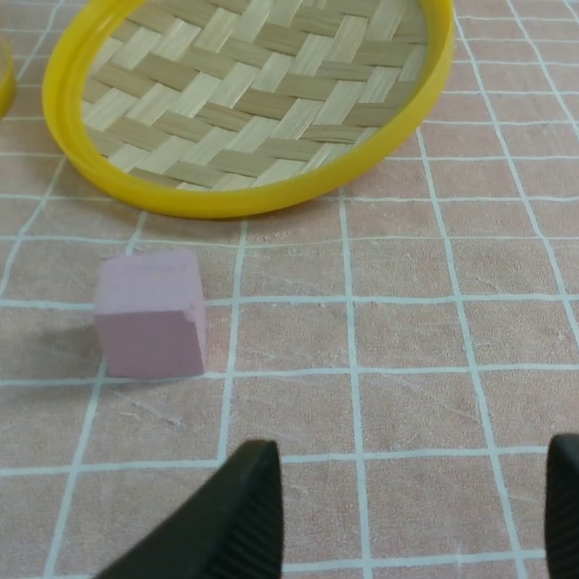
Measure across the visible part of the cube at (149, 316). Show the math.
Actual span ≈ 4.7 cm
Opposite edges: (146, 253), (152, 378)
Span in the image = √((152 − 146)² + (378 − 253)²) = 125 px
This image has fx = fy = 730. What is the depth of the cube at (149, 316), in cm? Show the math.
Depth = focal length × actual span / span in the image = 730 × 4.7 / 125 = 27.4 cm
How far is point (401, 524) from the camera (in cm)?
23.5
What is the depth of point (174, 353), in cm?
26.8
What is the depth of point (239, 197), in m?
0.340
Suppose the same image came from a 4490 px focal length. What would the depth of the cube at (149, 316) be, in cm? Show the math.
Depth = focal length × actual span / span in the image = 4490 × 4.7 / 125 = 168.8 cm
